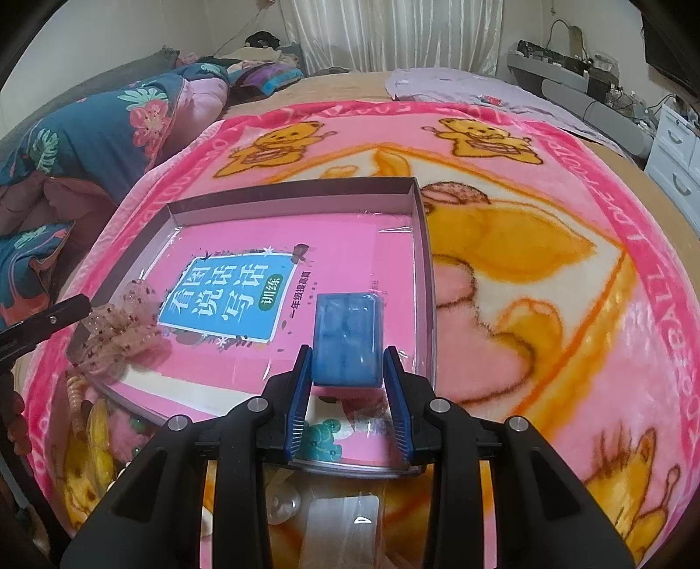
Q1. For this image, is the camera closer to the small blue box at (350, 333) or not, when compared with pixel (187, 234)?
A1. Yes.

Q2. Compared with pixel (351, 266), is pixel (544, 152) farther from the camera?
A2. Yes.

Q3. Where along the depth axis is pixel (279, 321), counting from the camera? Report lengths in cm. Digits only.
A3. 18.2

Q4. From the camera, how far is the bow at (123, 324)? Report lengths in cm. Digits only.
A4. 17.1

